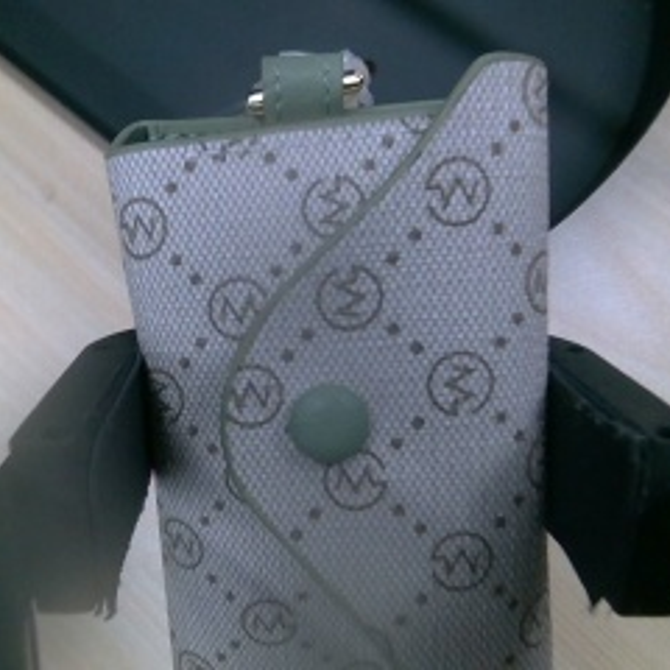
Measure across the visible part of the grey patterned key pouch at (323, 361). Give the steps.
True size ≈ 5.3 cm
Edge pixels: (146, 361), (545, 361)
Size in pixels = 545 − 146 = 399 px
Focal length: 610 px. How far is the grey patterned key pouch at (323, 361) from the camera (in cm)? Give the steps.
Depth = focal length × true size ÷ size in pixels = 610 × 5.3 ÷ 399 = 8.1 cm
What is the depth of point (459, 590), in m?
0.081
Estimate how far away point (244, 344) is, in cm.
7.8
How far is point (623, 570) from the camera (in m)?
0.069
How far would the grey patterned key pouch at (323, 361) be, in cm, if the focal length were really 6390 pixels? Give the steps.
Depth = focal length × true size ÷ size in pixels = 6390 × 5.3 ÷ 399 = 84.9 cm
